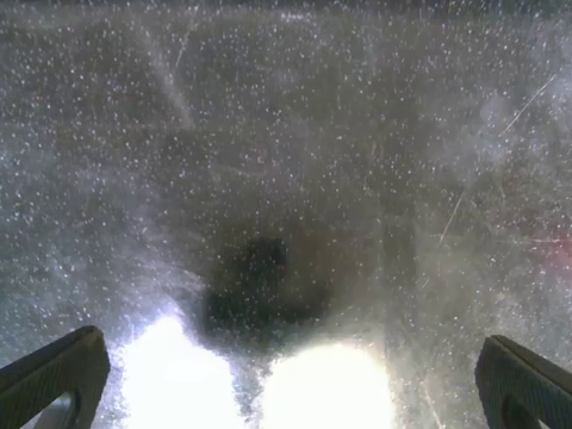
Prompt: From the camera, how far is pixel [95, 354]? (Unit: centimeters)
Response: 9.2 cm

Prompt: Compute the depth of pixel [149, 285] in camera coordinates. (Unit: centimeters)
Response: 19.6 cm

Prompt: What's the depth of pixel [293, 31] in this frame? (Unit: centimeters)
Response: 22.0 cm

